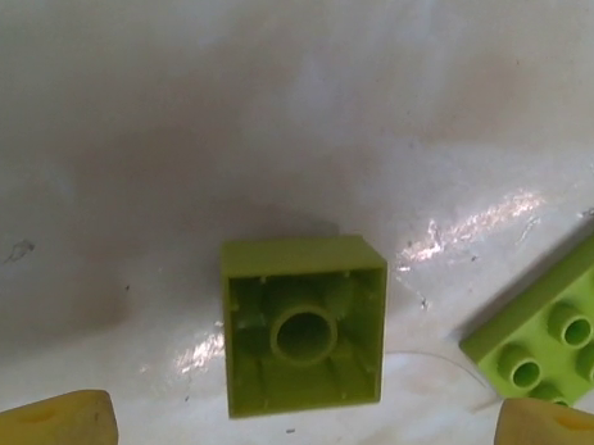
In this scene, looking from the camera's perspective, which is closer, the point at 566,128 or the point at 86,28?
the point at 86,28

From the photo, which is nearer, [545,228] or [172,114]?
[172,114]

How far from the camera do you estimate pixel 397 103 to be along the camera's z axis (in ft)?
0.368

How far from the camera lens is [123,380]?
118 millimetres

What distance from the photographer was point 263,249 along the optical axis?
107mm

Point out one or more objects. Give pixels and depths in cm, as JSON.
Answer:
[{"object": "small lime green lego", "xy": [305, 343], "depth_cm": 10.3}]

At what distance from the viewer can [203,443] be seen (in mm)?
126

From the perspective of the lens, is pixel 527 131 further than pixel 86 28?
Yes

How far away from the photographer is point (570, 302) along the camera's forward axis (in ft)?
0.402

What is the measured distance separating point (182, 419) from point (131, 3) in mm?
95

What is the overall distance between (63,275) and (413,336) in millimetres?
85

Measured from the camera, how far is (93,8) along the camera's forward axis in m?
0.097

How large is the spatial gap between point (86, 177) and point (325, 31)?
0.058m

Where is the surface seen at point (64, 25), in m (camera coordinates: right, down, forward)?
(-0.044, -0.038, 0.097)

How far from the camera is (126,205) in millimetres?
108

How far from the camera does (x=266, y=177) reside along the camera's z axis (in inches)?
4.39

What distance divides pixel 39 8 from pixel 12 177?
33 mm

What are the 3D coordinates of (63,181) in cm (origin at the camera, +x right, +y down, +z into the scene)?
(-4.8, -0.8, 10.4)
